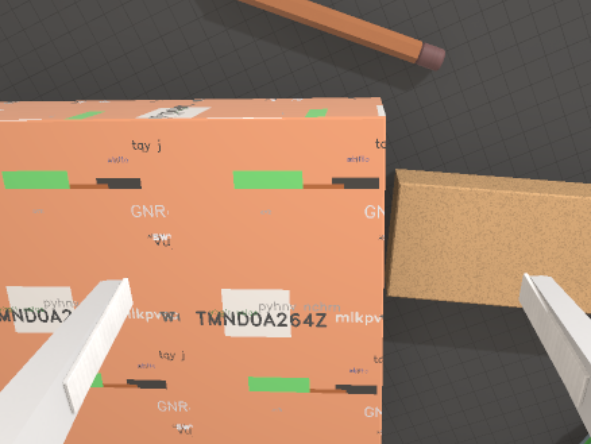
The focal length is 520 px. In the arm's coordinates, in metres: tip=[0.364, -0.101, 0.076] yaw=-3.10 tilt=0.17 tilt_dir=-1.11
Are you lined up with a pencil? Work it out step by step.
Pencil: at (331, 20)
Going straight down, the gripper lands at: (339, 190)
Error right in the image ≈ -0.005 m
Error up in the image ≈ 0.065 m
Image right, in the arm's axes = (cos(yaw), sin(yaw)) = (cos(-3.10), sin(-3.10)) = (-0.999, -0.042)
Image up, in the arm's axes = (-sin(yaw), cos(yaw)) = (0.042, -0.999)
Move = error right × image right + error up × image up = -0.005 × (-0.999, -0.042) + 0.065 × (0.042, -0.999) = (0.008, -0.065) m
New position = tip + move = (0.364, -0.101) + (0.008, -0.065) = (0.372, -0.166) m
Distance to move = √(0.008² + (-0.065)²) = 0.065 m
Lined up (within 0.02 m)? 0.065 ≥ 0.02, so no
